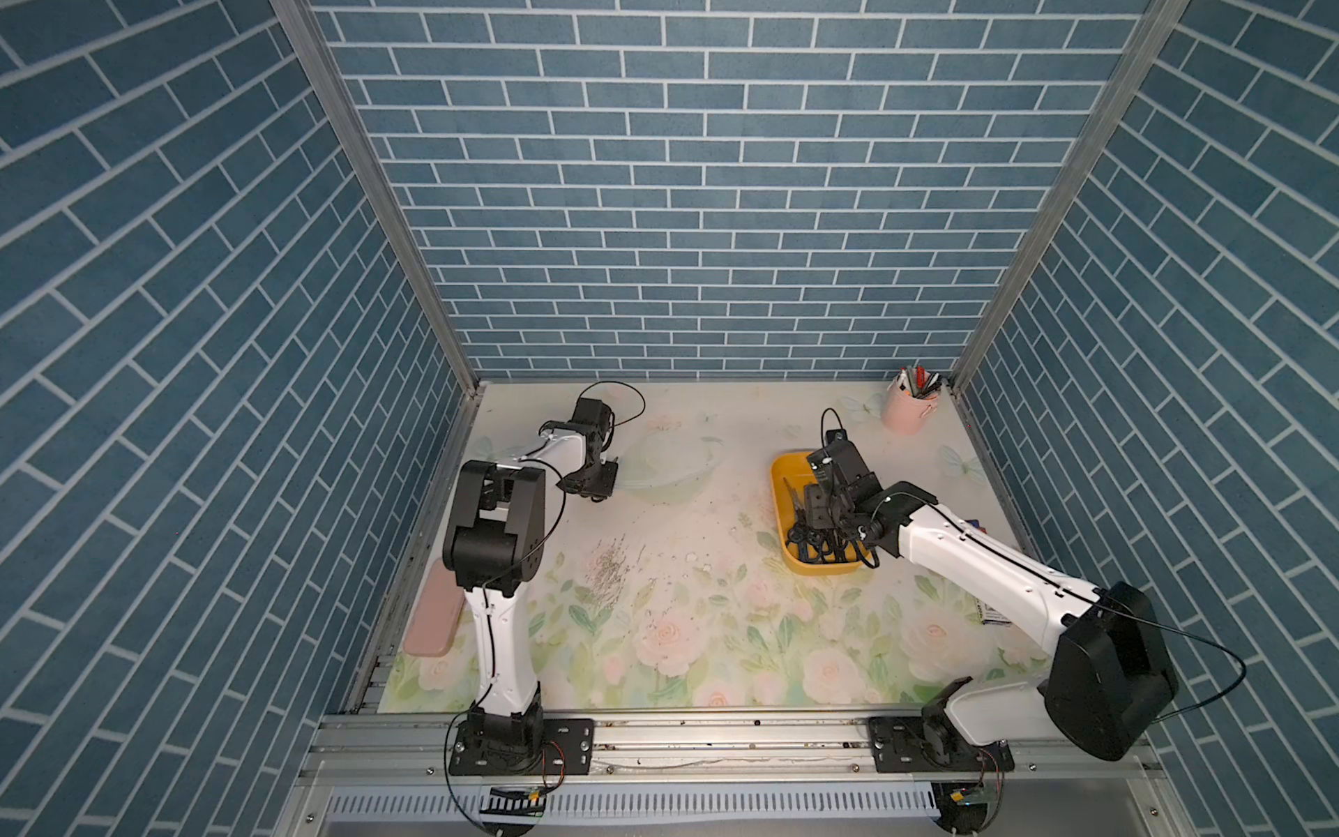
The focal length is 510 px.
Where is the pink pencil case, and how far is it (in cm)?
(425, 635), 86.8 cm
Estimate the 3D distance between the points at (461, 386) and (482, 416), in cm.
13.0
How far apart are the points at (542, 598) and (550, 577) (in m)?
0.039
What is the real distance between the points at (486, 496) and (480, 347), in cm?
70.4
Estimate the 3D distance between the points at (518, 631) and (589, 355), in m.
0.728
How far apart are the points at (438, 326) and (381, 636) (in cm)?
62.7
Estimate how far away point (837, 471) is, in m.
0.662
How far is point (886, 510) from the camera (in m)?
0.595
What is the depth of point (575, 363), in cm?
123.9
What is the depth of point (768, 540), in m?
0.977
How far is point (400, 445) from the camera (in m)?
0.988
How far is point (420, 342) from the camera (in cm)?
107.3
